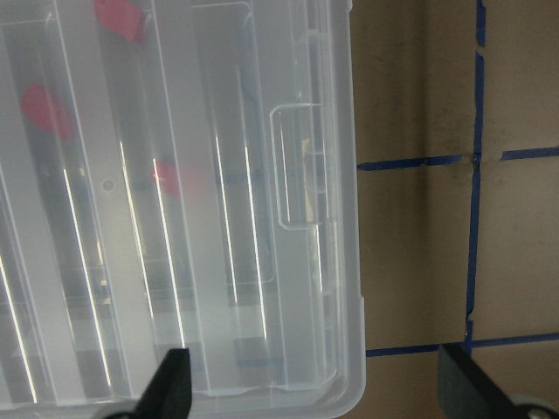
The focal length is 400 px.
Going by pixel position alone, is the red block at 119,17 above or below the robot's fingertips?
Above
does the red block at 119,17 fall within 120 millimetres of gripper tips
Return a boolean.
False
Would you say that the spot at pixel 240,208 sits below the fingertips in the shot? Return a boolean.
False
